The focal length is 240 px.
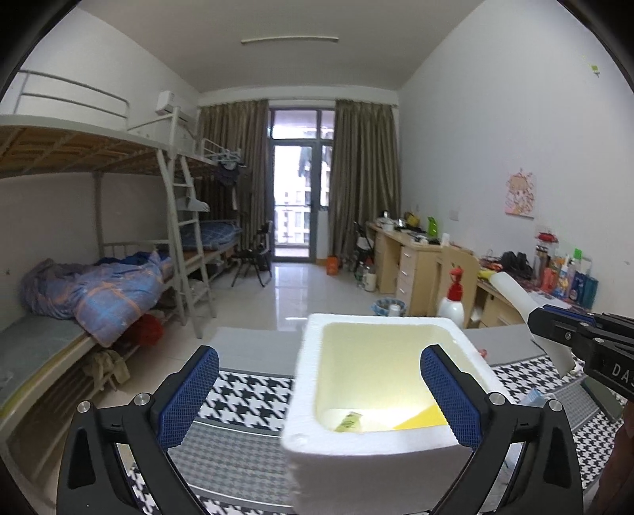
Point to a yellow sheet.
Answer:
[422,418]

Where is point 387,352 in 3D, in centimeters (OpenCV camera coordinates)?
(8.0, 8.9, 26.6)

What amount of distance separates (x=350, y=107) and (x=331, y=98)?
35.1cm

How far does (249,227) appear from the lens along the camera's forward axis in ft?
12.04

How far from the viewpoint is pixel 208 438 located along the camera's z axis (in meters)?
0.25

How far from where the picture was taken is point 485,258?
56.25 inches

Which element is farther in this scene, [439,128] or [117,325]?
[439,128]

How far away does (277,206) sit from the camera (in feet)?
12.62

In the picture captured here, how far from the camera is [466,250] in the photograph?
1860mm

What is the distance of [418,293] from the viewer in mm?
1864

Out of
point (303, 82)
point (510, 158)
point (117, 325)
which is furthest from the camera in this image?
point (303, 82)

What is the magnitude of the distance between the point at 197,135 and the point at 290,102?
1654 millimetres

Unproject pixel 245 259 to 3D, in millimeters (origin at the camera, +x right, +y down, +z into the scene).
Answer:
(-1024, -227, 3309)

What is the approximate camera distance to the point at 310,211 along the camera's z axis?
3.85 meters

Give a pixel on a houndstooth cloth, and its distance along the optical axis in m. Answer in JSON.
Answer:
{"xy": [246, 400], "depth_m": 0.333}

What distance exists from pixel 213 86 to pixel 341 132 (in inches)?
93.43

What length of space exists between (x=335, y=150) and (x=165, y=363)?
3.51 m

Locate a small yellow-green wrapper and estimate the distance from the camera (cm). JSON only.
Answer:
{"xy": [349, 420], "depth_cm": 23.9}

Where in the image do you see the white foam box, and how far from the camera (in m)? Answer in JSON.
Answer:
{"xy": [380, 452], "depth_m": 0.108}

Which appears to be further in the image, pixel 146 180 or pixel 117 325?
pixel 146 180

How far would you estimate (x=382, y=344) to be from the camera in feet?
0.86
